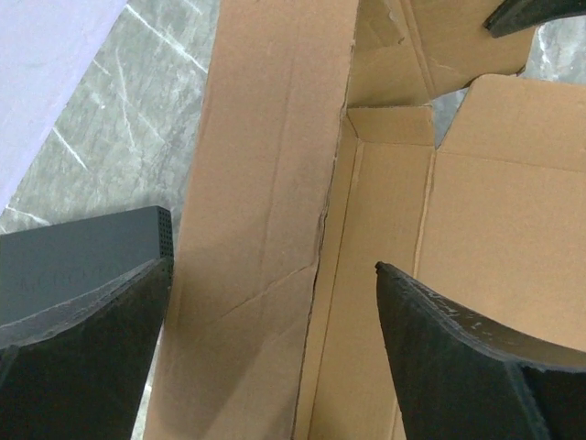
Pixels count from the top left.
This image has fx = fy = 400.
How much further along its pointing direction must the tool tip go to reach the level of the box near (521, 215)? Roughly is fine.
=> Around 11 cm
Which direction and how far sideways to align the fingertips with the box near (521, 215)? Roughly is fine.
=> Right 18 cm
